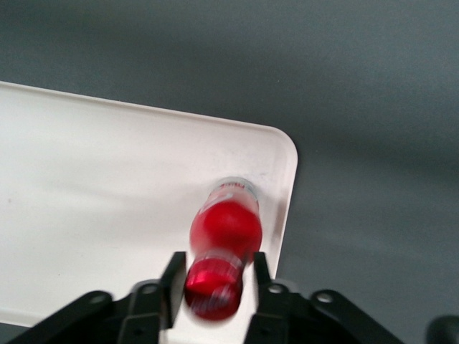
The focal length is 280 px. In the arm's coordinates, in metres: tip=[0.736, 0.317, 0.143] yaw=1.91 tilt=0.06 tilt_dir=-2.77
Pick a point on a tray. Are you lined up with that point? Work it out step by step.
Tray: pixel (107, 180)
Going straight down, the gripper lands at: (215, 267)
Error right in the image ≈ -0.131 m
Error up in the image ≈ 0.035 m
Image right, in the arm's axes = (cos(yaw), sin(yaw)) = (cos(1.91), sin(1.91)) = (-0.333, 0.943)
Image up, in the arm's axes = (-sin(yaw), cos(yaw)) = (-0.943, -0.333)
Move = error right × image right + error up × image up = -0.131 × (-0.333, 0.943) + 0.035 × (-0.943, -0.333) = (0.011, -0.135) m
Target = tip + move = (0.736, 0.317) + (0.011, -0.135) = (0.747, 0.182) m
Length of the move = √(0.011² + (-0.135)²) = 0.135 m
Lined up (within 0.02 m)? 0.135 ≥ 0.02, so no
